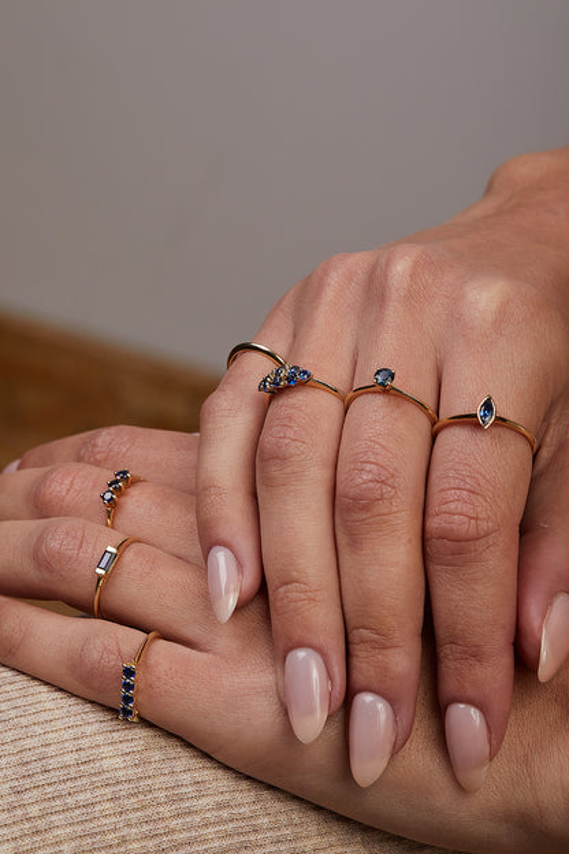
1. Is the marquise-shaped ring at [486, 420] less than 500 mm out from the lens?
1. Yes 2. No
1
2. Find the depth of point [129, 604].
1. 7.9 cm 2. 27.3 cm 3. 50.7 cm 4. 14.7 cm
2
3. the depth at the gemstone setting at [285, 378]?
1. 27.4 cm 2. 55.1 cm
1
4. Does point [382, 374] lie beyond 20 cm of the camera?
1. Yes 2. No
1
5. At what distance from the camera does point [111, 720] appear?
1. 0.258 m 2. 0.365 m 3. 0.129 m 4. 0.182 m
1
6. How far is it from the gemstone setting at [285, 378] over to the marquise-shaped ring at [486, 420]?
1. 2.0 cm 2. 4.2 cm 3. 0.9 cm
2
